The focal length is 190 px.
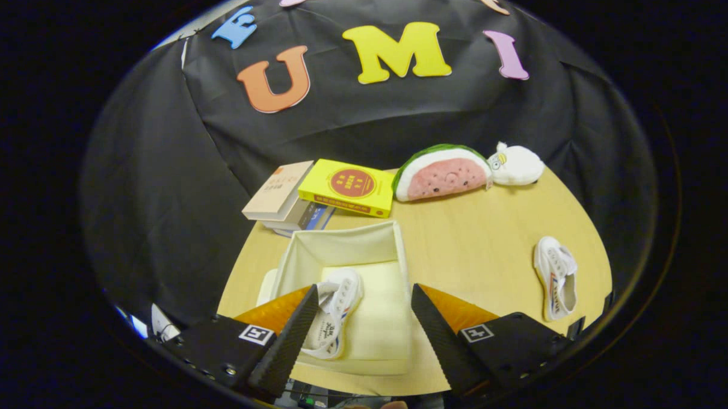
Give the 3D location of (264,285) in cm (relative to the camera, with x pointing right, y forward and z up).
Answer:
(-27.6, 43.7, -25.5)

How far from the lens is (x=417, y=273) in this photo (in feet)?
1.25

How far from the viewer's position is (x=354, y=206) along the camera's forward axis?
19.92 inches

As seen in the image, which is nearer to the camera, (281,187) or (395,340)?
(395,340)

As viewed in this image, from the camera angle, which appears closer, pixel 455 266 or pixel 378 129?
pixel 455 266

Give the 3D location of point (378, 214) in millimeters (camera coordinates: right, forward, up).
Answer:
(39, 514, -30)

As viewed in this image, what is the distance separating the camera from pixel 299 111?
0.64 metres

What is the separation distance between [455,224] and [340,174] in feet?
1.17

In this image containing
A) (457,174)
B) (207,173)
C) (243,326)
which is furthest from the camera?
(207,173)

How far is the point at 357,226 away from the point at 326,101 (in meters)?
0.53

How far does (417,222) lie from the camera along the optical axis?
49.4 cm

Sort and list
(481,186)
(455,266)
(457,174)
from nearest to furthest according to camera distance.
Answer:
(455,266) → (457,174) → (481,186)

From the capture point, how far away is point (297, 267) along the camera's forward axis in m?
0.31

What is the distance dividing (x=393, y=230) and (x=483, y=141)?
26.70 inches

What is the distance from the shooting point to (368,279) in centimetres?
39.0

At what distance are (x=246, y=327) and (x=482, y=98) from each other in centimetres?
88.3

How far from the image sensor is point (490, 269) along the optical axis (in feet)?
1.07

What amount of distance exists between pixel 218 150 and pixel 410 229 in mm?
937

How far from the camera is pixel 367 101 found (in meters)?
0.61

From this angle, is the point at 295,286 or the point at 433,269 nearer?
the point at 295,286

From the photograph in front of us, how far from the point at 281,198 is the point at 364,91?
1.663 feet

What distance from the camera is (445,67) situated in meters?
0.47

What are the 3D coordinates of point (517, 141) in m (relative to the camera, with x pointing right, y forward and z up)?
(0.698, 0.625, 0.329)
